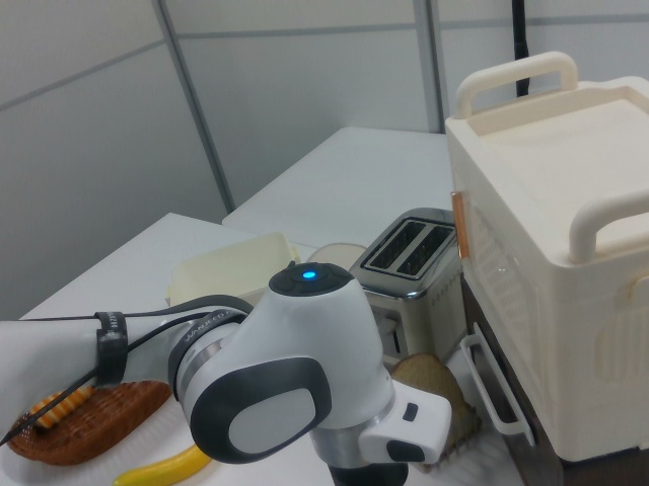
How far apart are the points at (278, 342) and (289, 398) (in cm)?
4.3
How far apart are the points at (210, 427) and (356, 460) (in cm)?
14.4
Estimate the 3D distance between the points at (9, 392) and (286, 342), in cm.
19.9
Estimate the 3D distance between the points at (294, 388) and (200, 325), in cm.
11.9
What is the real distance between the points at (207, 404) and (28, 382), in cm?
13.6
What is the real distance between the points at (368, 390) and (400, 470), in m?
0.106
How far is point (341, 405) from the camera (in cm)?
51.5
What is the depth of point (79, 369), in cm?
52.2
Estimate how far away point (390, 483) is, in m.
0.566
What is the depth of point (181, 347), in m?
0.536
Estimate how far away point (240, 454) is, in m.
0.475
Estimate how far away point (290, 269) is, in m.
0.522
